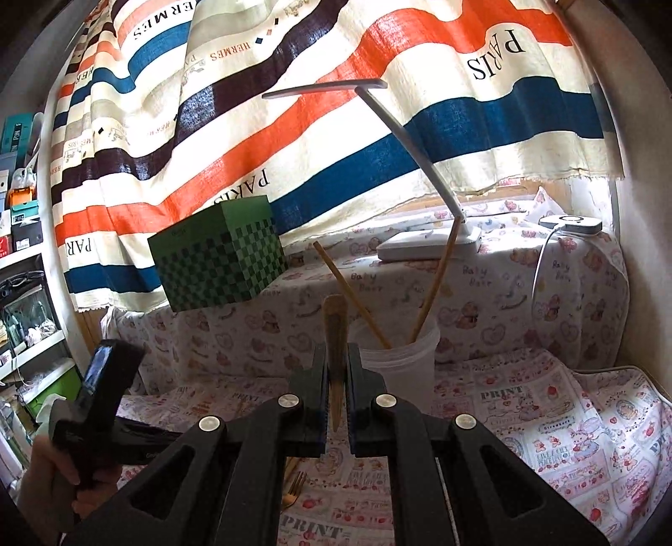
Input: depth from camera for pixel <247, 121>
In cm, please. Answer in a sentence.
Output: The estimated depth of pixel <247, 121> from the camera is 36.7 cm.
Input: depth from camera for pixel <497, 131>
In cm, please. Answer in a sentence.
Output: The estimated depth of pixel <497, 131> from the camera is 23.8 cm.
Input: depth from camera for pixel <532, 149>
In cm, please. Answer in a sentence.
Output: The estimated depth of pixel <532, 149> from the camera is 20.7 cm.
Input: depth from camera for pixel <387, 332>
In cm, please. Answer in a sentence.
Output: The estimated depth of pixel <387, 332> from the camera is 28.1 cm.
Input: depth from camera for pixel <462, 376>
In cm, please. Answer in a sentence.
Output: The estimated depth of pixel <462, 376> from the camera is 27.9 cm.
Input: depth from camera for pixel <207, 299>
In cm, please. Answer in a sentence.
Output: The estimated depth of pixel <207, 299> from the camera is 33.5 cm.
